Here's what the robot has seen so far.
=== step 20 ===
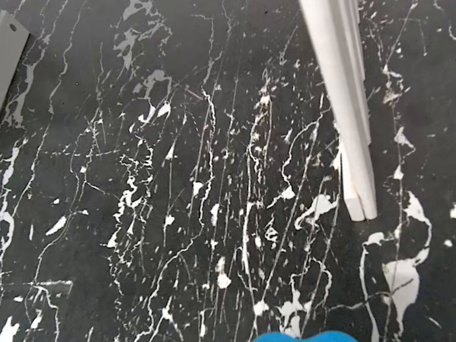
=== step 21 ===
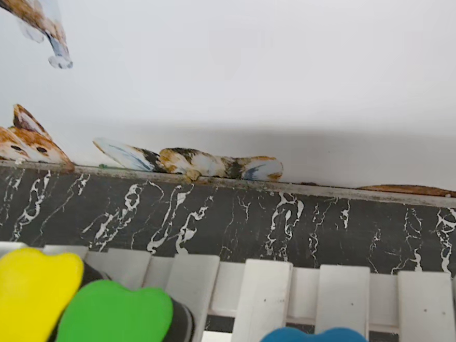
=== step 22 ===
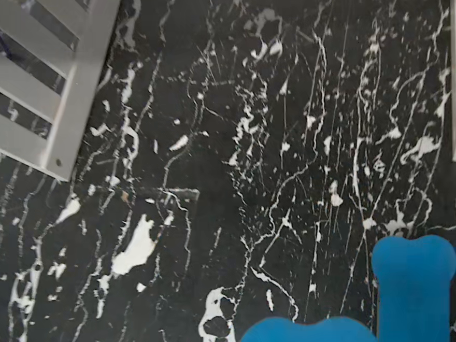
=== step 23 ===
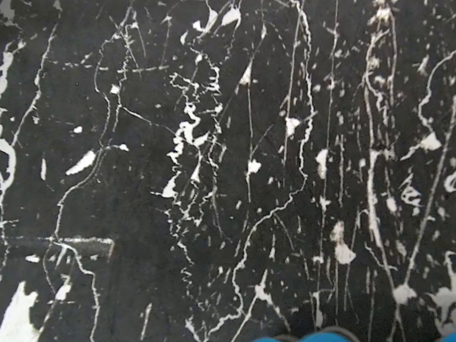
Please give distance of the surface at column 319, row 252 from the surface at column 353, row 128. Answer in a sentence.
As the crow flies, the surface at column 319, row 252 to the surface at column 353, row 128 is 47 mm.
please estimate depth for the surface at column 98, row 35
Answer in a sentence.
The surface at column 98, row 35 appears at a camera distance of 208 mm.
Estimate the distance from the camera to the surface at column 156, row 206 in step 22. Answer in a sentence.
Seen from the camera, the surface at column 156, row 206 in step 22 lies at a depth of 256 mm.
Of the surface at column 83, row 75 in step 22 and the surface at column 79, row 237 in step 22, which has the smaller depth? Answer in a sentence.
Looking at the surface at column 83, row 75 in step 22 and the surface at column 79, row 237 in step 22, what sits nearer the lens is the surface at column 79, row 237 in step 22.
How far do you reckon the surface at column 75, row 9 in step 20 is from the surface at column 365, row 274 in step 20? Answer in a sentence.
A straight line from the surface at column 75, row 9 in step 20 to the surface at column 365, row 274 in step 20 would be 329 mm long.
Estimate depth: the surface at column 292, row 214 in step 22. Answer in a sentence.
From the lens, the surface at column 292, row 214 in step 22 is about 201 mm away.
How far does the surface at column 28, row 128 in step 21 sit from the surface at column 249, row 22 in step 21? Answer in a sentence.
The distance separating the surface at column 249, row 22 in step 21 and the surface at column 28, row 128 in step 21 is roughly 432 mm.
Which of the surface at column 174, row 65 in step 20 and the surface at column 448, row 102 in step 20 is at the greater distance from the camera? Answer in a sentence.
Seen from the camera, of the surface at column 174, row 65 in step 20 and the surface at column 448, row 102 in step 20 the further one is the surface at column 174, row 65 in step 20.
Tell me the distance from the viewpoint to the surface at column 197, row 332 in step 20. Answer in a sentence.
The surface at column 197, row 332 in step 20 is at a depth of 155 mm.
